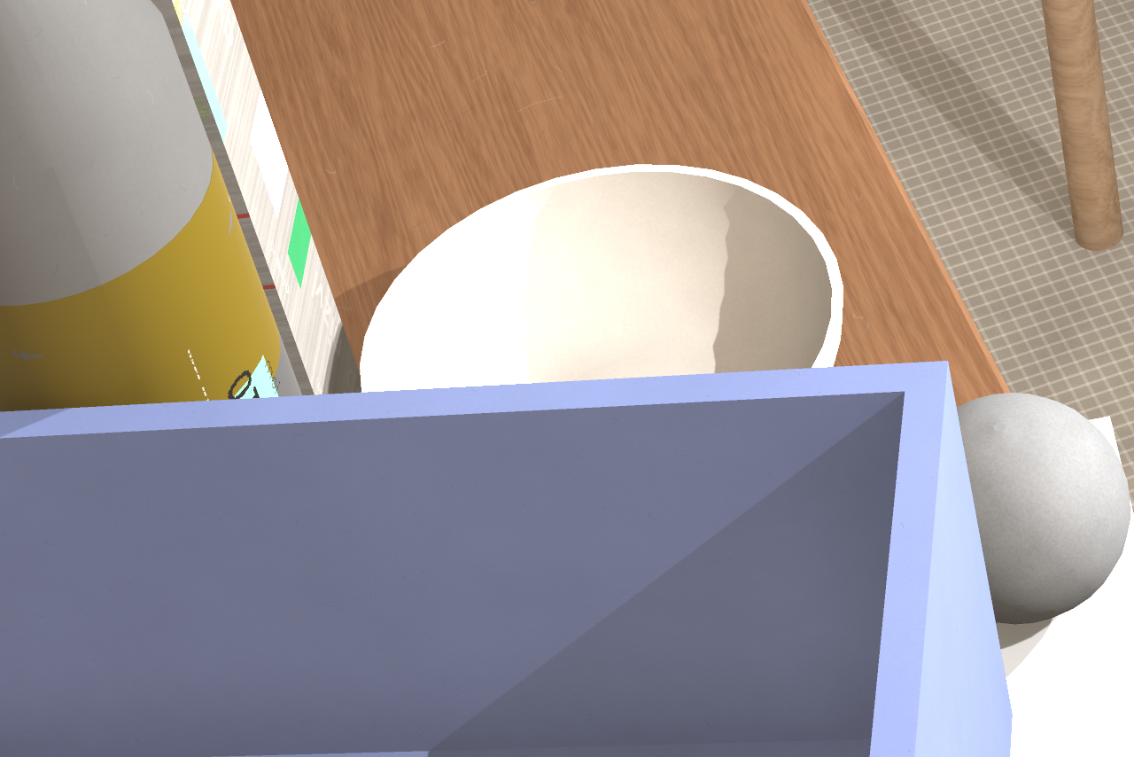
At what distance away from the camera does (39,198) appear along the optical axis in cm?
74.9

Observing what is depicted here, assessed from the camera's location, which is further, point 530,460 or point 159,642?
point 159,642

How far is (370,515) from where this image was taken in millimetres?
785

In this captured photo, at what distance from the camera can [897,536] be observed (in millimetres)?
702

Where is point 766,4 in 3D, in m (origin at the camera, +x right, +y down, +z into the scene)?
(0.062, -0.116, 1.046)

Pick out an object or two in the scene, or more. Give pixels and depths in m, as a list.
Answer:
- ball [1043, 503]: 0.799 m

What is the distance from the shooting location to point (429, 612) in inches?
31.77

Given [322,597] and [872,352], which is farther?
[872,352]

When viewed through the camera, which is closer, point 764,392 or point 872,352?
point 764,392

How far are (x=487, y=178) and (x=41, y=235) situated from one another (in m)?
0.275

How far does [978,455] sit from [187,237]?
0.195m

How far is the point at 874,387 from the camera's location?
73.6 cm

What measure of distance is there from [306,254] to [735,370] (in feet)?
0.398

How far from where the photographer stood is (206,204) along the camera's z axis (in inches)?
30.95

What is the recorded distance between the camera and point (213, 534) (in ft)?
2.618

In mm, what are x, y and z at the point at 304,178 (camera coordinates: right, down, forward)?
(-80, -61, 1032)

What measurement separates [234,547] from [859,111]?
286 millimetres

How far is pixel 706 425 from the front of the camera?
74.9cm
